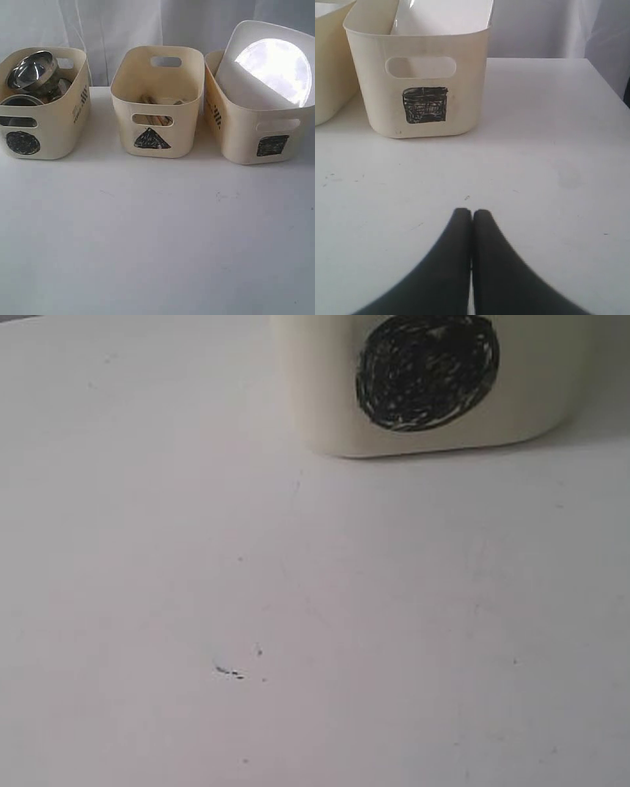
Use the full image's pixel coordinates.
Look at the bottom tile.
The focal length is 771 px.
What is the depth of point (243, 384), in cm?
55.1
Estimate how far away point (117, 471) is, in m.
0.501
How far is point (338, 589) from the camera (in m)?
0.382
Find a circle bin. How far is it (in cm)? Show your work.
Position in the image: (428, 380)
Edge pixels: (290, 385), (581, 385)
Size in pixels = 581 − 290 = 291 px
Real size ≈ 16.1 cm
Depth = focal length × real size ÷ size in pixels = 771 × 16.1 ÷ 291 = 42.7 cm
